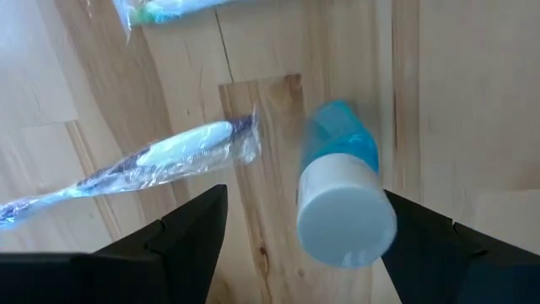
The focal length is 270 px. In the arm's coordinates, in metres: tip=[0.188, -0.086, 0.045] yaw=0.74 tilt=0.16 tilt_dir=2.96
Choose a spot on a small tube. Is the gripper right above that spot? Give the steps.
Small tube: pixel (344, 203)
Going straight down, the gripper lands at: (298, 168)
Gap right in the picture ~ 0.011 m
Gap up in the picture ~ 0.018 m (measured parallel to the ground, though from here the point appears below the landing spot)
Picture right, in the arm's axes = (cos(yaw), sin(yaw)) = (cos(0.74), sin(0.74)) = (0.738, 0.674)
Picture up, in the arm's axes = (-sin(yaw), cos(yaw)) = (-0.674, 0.738)
Move = gap right * picture right + gap up * picture up = 0.011 * (0.738, 0.674) + 0.018 * (-0.674, 0.738) = (-0.004, 0.021) m
Goal = tip + move = (0.188, -0.086) + (-0.004, 0.021) = (0.184, -0.065) m
Length of the move = sqrt((-0.004)**2 + 0.021**2) = 0.021 m
Lined up (within 0.02 m)? 0.021 >= 0.02, so no
